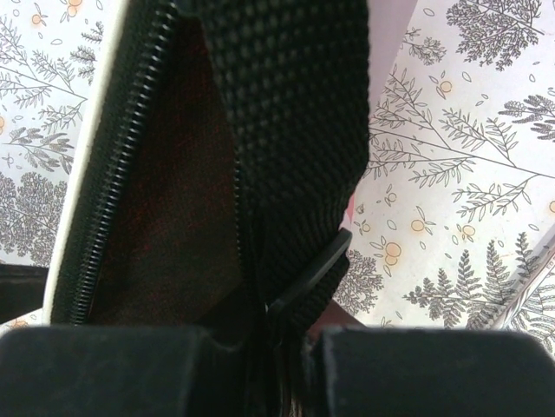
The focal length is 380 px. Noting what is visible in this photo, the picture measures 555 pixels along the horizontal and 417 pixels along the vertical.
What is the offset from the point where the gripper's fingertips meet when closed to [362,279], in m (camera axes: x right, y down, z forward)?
(0.061, 0.032, 0.125)

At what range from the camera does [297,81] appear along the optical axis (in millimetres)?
68

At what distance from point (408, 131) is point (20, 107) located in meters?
0.333

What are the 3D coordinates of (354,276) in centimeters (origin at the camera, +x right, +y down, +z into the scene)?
(5.7, 5.0, 27.6)

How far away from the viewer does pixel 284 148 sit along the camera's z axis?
0.244 ft

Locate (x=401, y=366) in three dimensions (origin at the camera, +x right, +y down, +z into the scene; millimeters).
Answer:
(10, 13, 31)

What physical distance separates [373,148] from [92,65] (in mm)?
243

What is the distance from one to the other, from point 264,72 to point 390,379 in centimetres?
5.4

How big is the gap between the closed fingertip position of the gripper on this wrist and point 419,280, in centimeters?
15.6

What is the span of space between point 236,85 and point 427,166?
223mm

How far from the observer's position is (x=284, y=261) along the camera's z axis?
0.301ft

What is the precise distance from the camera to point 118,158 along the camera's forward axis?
8.8 cm

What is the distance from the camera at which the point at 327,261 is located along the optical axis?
0.329ft

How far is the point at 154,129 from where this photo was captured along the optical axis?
3.52 inches

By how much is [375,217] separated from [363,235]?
16 mm

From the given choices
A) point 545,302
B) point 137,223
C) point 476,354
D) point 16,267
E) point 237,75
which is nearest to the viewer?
point 476,354

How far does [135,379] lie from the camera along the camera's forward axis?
0.100 feet

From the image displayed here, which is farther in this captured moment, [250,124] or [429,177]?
[429,177]

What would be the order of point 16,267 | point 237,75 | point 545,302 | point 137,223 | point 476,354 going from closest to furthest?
point 476,354, point 237,75, point 137,223, point 16,267, point 545,302

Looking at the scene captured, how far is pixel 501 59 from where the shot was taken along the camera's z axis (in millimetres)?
246

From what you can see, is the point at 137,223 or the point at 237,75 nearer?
the point at 237,75

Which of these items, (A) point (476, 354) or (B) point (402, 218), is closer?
(A) point (476, 354)

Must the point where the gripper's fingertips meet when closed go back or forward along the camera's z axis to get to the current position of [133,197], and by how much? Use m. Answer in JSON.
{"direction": "back", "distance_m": 0.052}

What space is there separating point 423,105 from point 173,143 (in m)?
0.214

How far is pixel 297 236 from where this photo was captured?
0.089 meters

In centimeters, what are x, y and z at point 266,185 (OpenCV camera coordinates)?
(-0.2, -0.5, 7.8)

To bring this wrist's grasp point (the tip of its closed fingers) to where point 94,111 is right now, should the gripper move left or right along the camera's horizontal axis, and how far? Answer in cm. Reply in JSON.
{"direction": "left", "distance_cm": 4.1}
